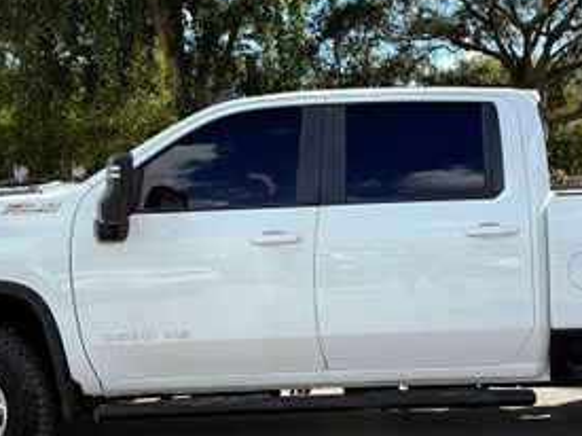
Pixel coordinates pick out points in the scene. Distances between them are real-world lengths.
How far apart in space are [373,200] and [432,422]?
1993 millimetres

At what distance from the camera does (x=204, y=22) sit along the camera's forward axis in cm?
2549

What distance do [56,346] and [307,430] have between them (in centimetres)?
187

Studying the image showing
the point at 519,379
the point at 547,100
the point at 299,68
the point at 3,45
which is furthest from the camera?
the point at 547,100

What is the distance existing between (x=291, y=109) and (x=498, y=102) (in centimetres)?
111

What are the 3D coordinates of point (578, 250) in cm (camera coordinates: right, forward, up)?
(146, 546, -17)

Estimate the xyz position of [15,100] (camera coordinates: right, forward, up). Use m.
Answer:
(-6.16, 25.44, 2.66)

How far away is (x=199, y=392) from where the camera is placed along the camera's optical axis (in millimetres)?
5852

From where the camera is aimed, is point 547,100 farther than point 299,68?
Yes

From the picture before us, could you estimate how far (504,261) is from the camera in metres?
5.50

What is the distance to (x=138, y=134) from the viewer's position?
84.2ft

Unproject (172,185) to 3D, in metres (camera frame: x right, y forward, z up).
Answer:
(-0.61, 5.78, 0.17)

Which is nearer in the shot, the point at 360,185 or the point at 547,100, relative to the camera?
the point at 360,185

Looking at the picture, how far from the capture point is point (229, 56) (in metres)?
26.0

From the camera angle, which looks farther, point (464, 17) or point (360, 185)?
point (464, 17)

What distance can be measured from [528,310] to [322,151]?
135cm

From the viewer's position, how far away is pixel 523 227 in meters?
5.51

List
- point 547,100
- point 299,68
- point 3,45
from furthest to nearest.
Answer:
point 547,100 > point 299,68 > point 3,45

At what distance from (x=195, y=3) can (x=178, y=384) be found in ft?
67.0

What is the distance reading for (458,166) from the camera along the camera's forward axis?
5.70m

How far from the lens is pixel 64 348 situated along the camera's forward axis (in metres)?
5.78

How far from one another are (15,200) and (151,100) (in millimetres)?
19531

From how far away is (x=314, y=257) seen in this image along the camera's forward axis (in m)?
5.58
